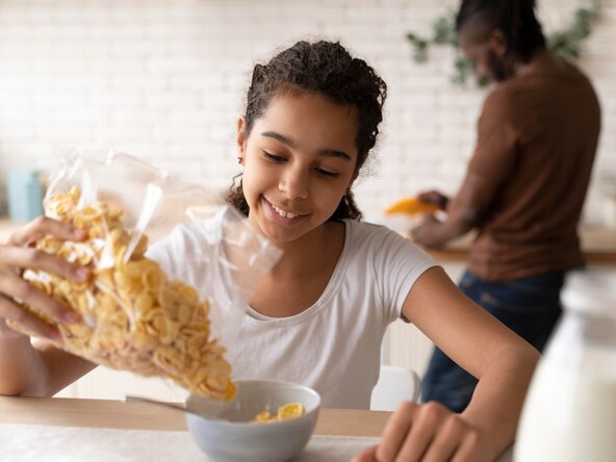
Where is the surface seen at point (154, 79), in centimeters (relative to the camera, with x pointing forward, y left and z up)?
(306, 58, 57)

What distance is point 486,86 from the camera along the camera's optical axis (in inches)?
116

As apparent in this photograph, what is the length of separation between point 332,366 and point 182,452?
16.3 inches

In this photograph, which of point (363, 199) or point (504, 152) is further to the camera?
point (363, 199)

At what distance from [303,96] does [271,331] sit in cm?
37

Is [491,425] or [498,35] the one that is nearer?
[491,425]

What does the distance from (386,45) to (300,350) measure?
74.6 inches

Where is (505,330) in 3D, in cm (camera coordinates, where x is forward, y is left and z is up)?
(115, -28, -14)

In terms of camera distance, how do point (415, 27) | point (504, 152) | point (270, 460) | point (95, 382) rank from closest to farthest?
1. point (270, 460)
2. point (504, 152)
3. point (95, 382)
4. point (415, 27)

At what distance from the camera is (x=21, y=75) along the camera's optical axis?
3089 millimetres

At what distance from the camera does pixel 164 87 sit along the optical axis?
3.06 metres

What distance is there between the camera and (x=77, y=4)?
3.02 metres

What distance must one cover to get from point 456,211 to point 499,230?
13 centimetres

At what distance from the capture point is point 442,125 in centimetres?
300

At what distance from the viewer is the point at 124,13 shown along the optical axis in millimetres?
3015

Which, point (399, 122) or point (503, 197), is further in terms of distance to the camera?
point (399, 122)

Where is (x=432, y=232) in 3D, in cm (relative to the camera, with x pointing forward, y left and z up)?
(244, -37, 0)

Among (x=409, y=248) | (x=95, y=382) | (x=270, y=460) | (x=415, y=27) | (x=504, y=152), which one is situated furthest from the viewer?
(x=415, y=27)

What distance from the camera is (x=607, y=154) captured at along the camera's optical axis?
2.98 metres

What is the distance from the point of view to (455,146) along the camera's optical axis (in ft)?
9.89

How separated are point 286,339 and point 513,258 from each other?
106 centimetres

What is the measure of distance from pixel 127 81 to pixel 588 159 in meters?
1.75

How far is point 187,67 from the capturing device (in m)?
3.04
